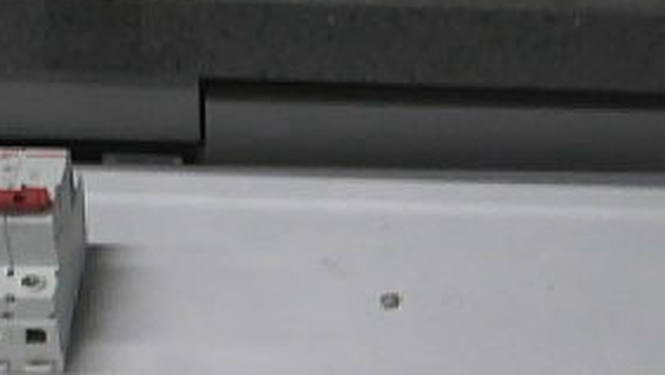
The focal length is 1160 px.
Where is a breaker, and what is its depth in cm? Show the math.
Location: (24, 194)
Edge pixels: (23, 149), (23, 373)
Apparent size = 373 - 149 = 224 px
Actual size ≈ 8.6 cm
Depth = focal length · actual size / apparent size = 1160 · 8.6 / 224 = 44.5 cm
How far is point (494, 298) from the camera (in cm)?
49.4
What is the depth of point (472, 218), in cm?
53.7
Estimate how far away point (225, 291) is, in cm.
49.4
